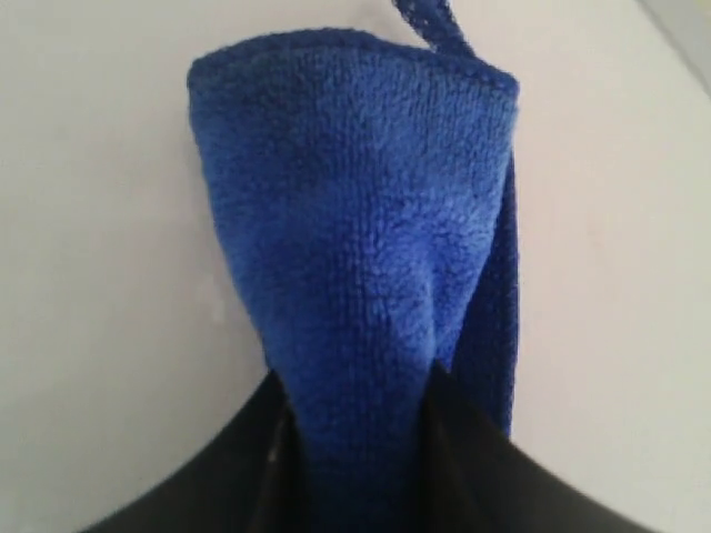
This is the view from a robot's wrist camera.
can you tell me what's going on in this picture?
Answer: a bunched-up blue cloth is pinched between two dark gripper fingers above a plain pale surface.
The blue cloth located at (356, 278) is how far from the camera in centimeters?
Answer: 9.1cm
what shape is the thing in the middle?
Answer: it's roughly a wedge, wide at the top and narrowing toward the bottom.
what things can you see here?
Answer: a blue cloth, dark gripper fingers, a pale surface
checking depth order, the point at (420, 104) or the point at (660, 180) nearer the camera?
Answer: The point at (420, 104)
